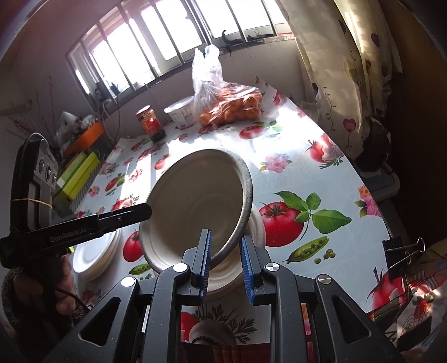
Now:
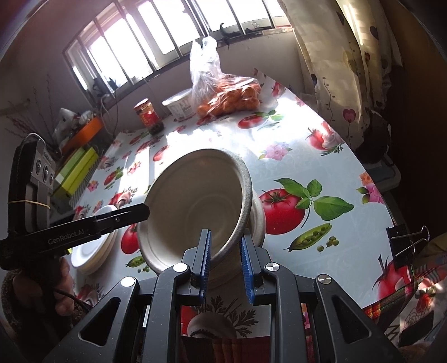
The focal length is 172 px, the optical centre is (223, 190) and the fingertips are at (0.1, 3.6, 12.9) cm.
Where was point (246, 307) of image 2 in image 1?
[245, 316]
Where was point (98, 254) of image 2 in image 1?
[100, 261]
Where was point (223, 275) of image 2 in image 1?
[224, 286]
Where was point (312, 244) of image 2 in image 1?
[309, 256]
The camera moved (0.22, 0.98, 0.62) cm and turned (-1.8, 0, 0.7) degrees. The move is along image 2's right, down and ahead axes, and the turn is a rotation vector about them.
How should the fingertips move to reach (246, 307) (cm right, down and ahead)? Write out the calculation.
In image 1: (245, 316)
Lens distortion: too large to triangulate
Estimated depth: about 14.3 cm
Right of the camera: about 2.3 cm
Down from the camera: about 11.9 cm
From the fingertips = (right, down, depth) - fingertips = (2.3, 11.9, 14.3) - (0.1, 3.6, 12.9) = (2.2, 8.3, 1.4) cm
Would closing now pinch that exact spot? no
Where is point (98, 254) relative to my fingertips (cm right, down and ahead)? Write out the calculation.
In image 1: (100, 261)
Lens distortion: too large to triangulate
Estimated depth: about 23.6 cm
Right of the camera: about -22.6 cm
Down from the camera: about 11.7 cm
From the fingertips = (right, down, depth) - fingertips = (-22.6, 11.7, 23.6) - (0.1, 3.6, 12.9) = (-22.7, 8.1, 10.7) cm
Would closing now pinch that exact spot? no
